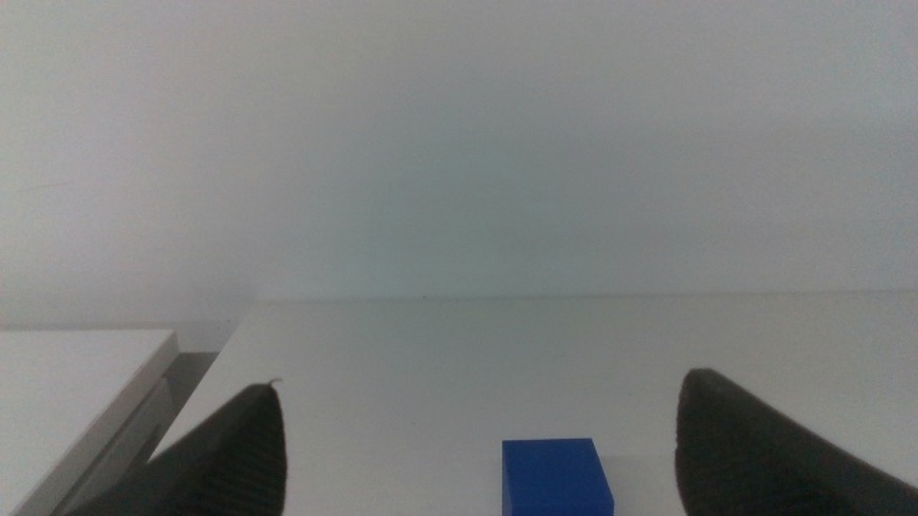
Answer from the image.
Vertical direction from the gripper's centerline to the blue cube @ (x=555, y=486) in wrist view: down
jaw tips to the blue cube @ (x=555, y=486) forward along the gripper's pointing direction: 16.7 cm
the blue cube @ (x=555, y=486) L/R of the gripper: right
